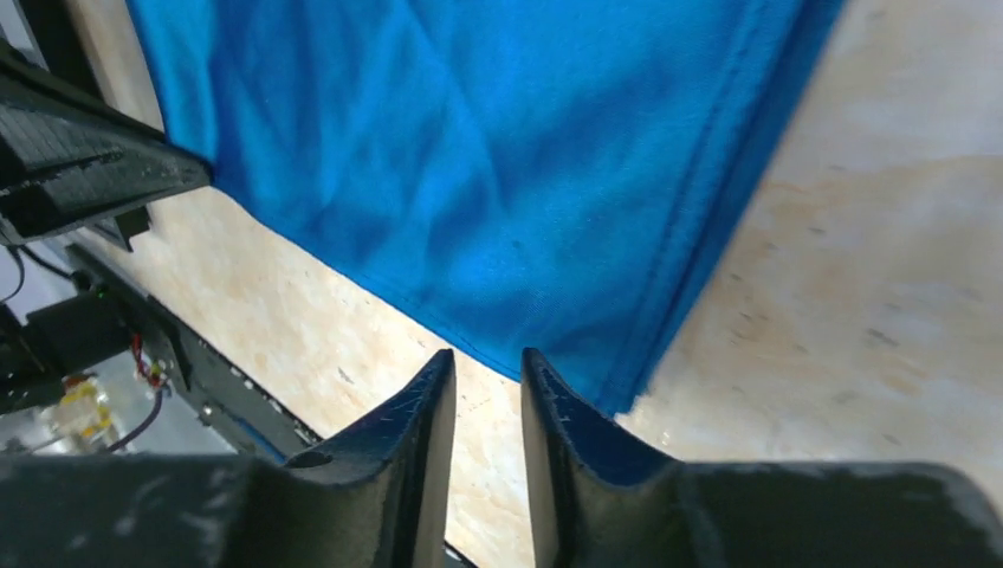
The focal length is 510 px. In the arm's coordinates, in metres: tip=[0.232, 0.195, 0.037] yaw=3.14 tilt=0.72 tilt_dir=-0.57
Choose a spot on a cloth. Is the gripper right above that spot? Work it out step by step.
Cloth: at (503, 150)
Where the gripper would land: (534, 321)
Offset right in the image ≈ -0.013 m
Offset up in the image ≈ 0.053 m
Image right, in the arm's axes = (cos(yaw), sin(yaw)) = (cos(3.14), sin(3.14)) = (-1.000, 0.002)
Image up, in the arm's axes = (-sin(yaw), cos(yaw)) = (-0.002, -1.000)
Move = offset right × image right + offset up × image up = -0.013 × (-1.000, 0.002) + 0.053 × (-0.002, -1.000) = (0.013, -0.053) m
Goal = tip + move = (0.232, 0.195) + (0.013, -0.053) = (0.245, 0.142) m
Distance to move = √(0.013² + (-0.053)²) = 0.055 m
Lined up (within 0.02 m)? 0.055 ≥ 0.02, so no
